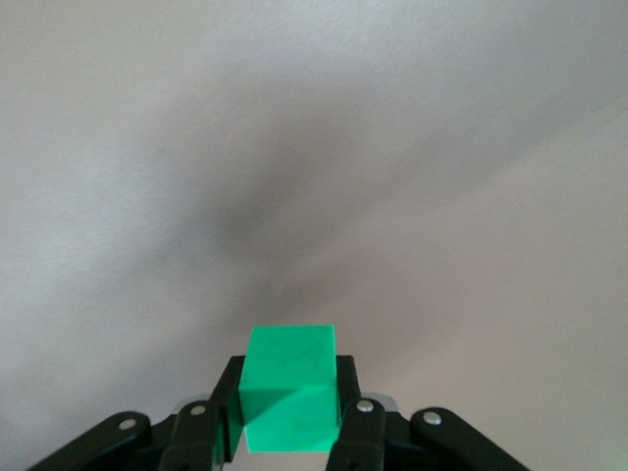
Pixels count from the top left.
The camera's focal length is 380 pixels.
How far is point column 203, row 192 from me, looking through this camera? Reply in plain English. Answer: I'd say 0.261 m.
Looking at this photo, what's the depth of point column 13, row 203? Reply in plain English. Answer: About 0.265 m from the camera.
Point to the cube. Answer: column 291, row 387
